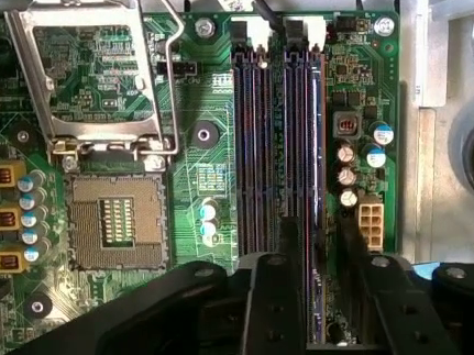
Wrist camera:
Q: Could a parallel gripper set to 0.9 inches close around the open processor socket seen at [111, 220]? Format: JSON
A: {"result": false}
